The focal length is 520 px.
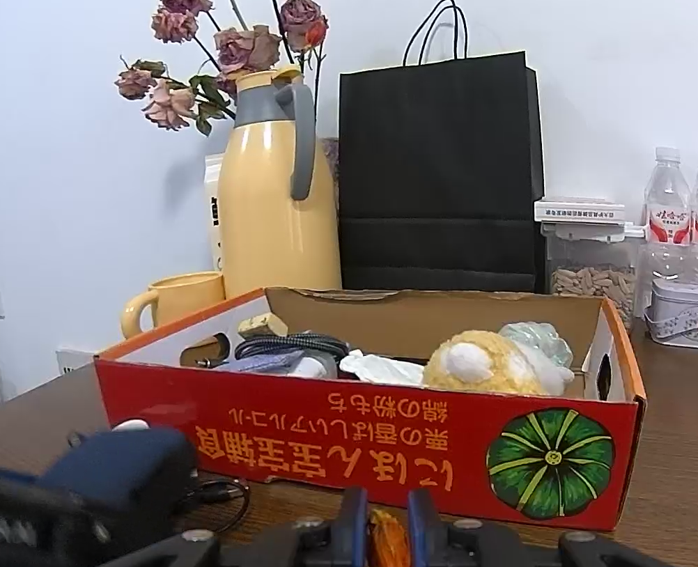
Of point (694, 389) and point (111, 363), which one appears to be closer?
point (111, 363)

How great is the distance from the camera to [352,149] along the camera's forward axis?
0.669 metres

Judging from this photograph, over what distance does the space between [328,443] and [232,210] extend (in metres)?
0.385

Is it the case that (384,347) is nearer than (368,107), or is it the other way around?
(384,347)

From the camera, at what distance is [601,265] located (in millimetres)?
527

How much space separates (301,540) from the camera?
0.283 ft

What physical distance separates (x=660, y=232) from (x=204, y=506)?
1.885 feet

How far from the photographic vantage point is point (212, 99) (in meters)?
0.735

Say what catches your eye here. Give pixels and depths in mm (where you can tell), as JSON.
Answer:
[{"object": "pouch", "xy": [121, 464], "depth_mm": 190}, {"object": "box", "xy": [372, 439], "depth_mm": 244}, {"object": "black cable", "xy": [219, 495]}, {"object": "small orange candy", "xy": [391, 554]}]

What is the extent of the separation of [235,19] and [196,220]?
0.385 m

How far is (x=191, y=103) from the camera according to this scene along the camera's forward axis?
66.5cm

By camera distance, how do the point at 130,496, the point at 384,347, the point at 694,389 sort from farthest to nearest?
the point at 384,347 → the point at 694,389 → the point at 130,496

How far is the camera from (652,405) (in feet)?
1.129

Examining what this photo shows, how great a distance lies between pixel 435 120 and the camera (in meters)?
0.611

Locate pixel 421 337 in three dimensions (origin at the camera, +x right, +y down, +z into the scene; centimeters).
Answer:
(6.5, 4.9, 46.7)

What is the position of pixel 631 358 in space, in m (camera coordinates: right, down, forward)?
(0.150, 0.035, 0.245)

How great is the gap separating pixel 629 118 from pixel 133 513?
687 mm

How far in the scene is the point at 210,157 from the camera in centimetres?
71.3
